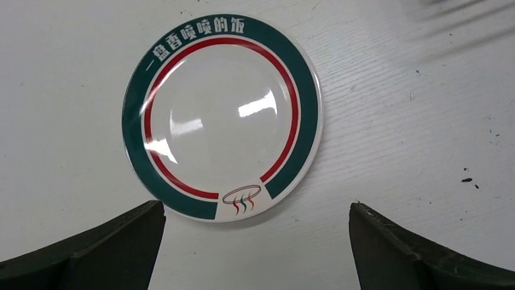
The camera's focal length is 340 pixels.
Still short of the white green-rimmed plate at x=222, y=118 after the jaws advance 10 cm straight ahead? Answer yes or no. Yes.
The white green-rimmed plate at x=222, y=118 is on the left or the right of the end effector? left
